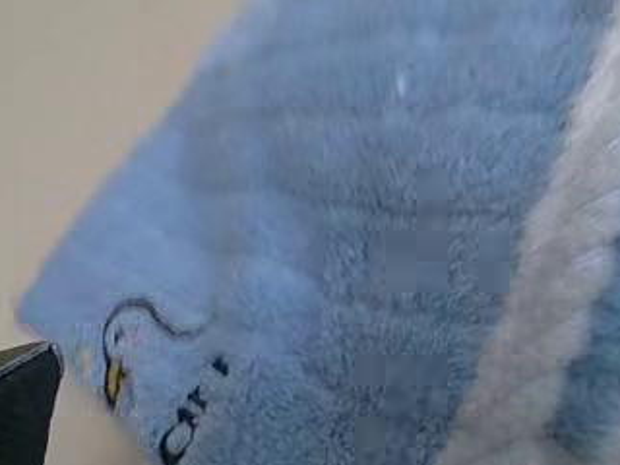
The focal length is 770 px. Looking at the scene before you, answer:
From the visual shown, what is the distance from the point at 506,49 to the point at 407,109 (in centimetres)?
1.5

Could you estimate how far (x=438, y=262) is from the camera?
9.6 centimetres

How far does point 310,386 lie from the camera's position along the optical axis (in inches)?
4.10

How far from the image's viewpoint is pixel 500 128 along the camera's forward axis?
9.8 centimetres

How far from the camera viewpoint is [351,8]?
0.450 ft

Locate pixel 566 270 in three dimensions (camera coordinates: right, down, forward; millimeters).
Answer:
(26, 4, 79)

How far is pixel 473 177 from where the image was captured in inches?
3.82

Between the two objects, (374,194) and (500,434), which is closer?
(500,434)

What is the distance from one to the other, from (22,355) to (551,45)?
0.076m

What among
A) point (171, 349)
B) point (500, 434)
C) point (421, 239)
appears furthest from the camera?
point (171, 349)

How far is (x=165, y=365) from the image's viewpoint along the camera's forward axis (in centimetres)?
13.9

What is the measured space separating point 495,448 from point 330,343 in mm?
35

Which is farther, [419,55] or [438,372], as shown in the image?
[419,55]

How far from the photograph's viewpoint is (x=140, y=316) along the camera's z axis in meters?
0.157

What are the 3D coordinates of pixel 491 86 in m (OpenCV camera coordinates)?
(0.023, -0.019, 0.104)

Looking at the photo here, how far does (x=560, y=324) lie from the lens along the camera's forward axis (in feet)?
0.251

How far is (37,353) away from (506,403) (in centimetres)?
5.6

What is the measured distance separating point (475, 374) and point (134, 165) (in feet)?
0.442

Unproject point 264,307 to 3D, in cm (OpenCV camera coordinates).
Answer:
(-0.7, 1.2, 12.2)

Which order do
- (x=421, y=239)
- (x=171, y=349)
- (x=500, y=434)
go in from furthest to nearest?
(x=171, y=349) → (x=421, y=239) → (x=500, y=434)

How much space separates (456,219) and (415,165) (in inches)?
0.48

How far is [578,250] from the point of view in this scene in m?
0.079

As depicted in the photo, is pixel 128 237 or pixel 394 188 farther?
pixel 128 237
